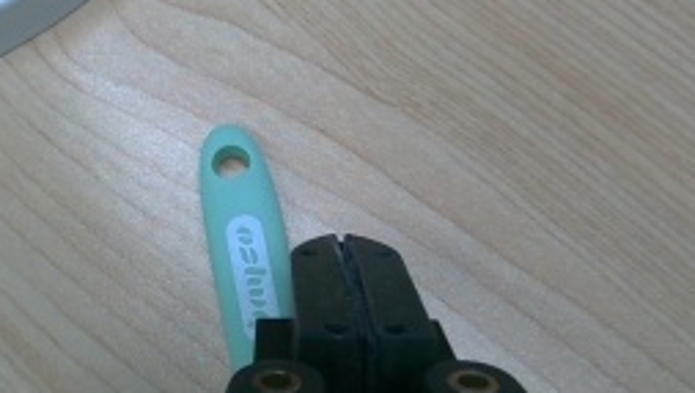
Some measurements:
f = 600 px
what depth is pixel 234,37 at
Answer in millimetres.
The depth is 137 millimetres.
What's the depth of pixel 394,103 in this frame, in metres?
The camera is 0.134 metres from pixel 394,103.
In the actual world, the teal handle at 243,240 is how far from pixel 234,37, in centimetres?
Around 5.0 centimetres.
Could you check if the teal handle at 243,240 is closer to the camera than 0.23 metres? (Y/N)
Y.
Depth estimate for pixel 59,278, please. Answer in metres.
It's about 0.115 metres away.
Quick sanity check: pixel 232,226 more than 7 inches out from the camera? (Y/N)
N.
